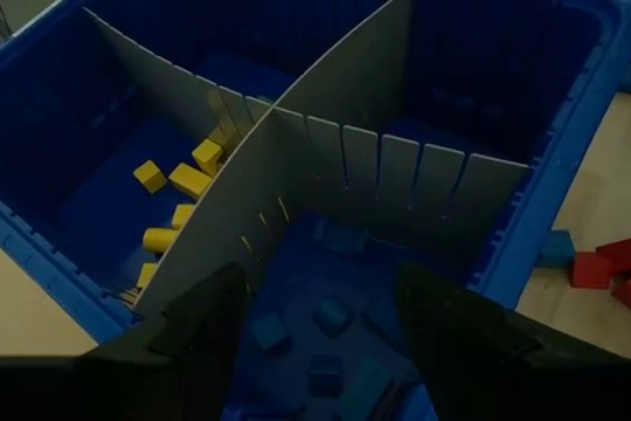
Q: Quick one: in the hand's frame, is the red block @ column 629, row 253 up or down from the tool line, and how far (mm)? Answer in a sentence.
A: The gripper should go 105mm down.
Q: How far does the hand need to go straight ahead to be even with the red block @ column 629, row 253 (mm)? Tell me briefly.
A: Roughly 235mm.
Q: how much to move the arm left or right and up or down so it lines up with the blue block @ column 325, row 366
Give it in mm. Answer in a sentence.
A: You'd go 27mm to the right and 216mm down.
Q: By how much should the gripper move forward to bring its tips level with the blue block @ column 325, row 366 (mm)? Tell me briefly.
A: The blue block @ column 325, row 366: 205mm.
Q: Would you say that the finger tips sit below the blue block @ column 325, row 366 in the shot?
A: No.
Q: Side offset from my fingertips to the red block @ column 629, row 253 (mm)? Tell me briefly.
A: Approximately 322mm to the right.
